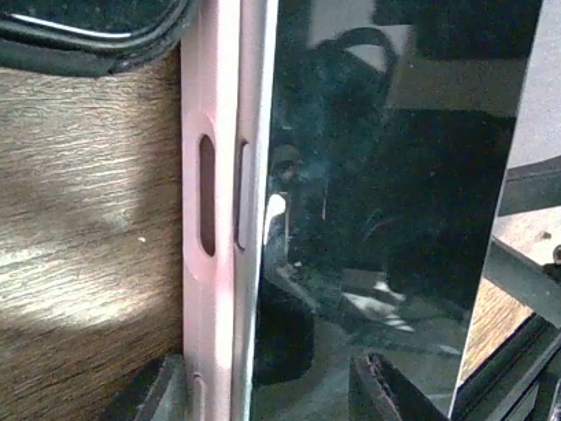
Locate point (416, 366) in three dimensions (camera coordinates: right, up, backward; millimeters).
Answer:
(29, -33, -116)

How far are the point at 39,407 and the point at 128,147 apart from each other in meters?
0.04

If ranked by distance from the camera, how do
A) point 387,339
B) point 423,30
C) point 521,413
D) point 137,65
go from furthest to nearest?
1. point 521,413
2. point 387,339
3. point 423,30
4. point 137,65

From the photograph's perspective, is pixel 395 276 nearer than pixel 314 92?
No

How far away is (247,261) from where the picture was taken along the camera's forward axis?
0.263ft

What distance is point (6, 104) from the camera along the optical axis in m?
0.06

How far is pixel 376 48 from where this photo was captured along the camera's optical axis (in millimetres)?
81

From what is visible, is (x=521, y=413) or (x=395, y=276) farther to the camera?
(x=521, y=413)

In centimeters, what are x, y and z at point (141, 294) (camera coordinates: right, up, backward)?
(-2.3, -1.4, -8.8)

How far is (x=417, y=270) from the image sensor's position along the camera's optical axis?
0.11 m

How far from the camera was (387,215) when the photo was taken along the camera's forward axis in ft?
0.31

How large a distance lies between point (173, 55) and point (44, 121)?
2.1 cm

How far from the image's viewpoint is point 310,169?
0.08m

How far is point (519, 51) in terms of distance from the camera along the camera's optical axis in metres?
0.10

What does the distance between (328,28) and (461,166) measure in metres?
0.04

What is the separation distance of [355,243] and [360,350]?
0.02 m

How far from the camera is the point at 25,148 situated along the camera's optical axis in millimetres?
67

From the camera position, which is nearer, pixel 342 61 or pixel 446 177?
pixel 342 61

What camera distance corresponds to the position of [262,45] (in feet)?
0.23

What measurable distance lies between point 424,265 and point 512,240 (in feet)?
0.44

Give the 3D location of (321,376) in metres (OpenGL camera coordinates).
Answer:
(0.007, -0.030, -0.097)

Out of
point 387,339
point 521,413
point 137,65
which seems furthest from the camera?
point 521,413

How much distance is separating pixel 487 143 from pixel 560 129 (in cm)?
14.6
